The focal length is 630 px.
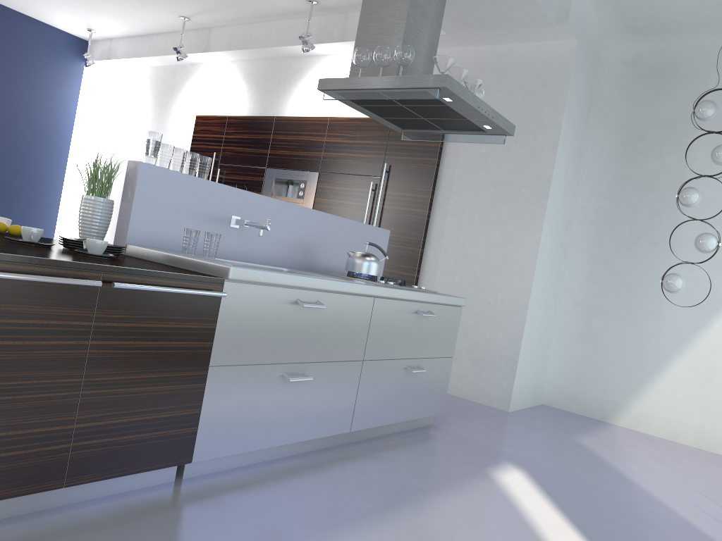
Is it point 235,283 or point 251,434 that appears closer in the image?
point 235,283

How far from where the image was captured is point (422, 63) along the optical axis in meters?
4.12

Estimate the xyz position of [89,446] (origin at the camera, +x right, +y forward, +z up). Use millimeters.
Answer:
(-935, 2150, -607)

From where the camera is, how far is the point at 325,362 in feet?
10.4

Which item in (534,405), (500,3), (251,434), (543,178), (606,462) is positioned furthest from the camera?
(534,405)

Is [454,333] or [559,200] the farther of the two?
[559,200]

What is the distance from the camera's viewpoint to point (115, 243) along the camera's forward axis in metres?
2.98

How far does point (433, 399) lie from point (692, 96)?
3.67 metres

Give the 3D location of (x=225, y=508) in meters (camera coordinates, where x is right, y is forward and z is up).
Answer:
(-0.52, 2.38, -0.91)

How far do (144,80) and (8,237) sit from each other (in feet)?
23.2

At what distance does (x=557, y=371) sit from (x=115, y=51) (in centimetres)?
720

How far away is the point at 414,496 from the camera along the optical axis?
2.89 metres

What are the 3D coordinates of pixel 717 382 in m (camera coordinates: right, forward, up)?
(2.96, 5.19, -0.93)

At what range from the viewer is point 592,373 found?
5767 millimetres

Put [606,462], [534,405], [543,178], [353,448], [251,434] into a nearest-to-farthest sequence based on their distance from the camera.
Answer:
1. [251,434]
2. [353,448]
3. [606,462]
4. [543,178]
5. [534,405]

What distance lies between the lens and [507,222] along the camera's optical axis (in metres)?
5.47

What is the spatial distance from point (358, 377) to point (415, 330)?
593 mm

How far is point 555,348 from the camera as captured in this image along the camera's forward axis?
5.99 metres

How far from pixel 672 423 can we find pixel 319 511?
4027 millimetres

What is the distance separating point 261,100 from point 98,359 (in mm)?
5749

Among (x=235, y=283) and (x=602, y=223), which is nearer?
(x=235, y=283)

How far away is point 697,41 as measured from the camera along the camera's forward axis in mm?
5529

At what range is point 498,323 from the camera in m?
5.43
